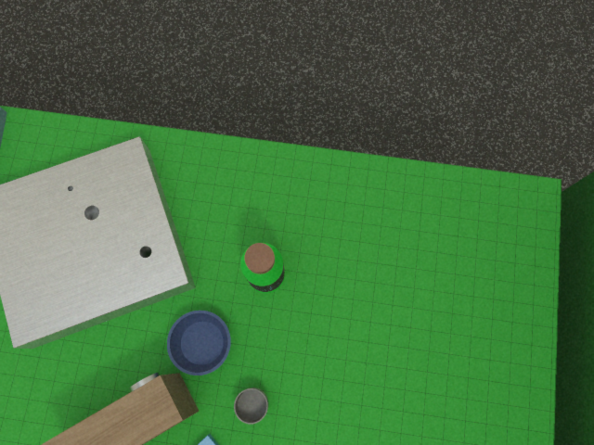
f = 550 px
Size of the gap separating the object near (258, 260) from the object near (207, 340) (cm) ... 5 centimeters
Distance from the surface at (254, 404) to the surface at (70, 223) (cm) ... 30 centimeters
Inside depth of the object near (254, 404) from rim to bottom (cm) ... 2 centimeters
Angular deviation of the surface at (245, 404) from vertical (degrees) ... 90 deg
